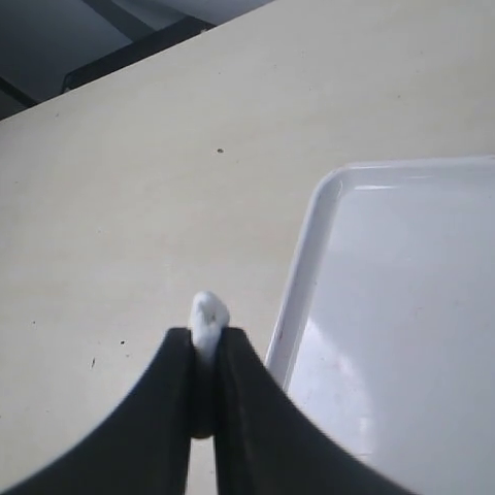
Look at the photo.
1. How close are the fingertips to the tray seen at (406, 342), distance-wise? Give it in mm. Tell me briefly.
Something like 227 mm.
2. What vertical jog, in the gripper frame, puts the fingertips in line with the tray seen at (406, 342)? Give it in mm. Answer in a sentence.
It's 102 mm down.
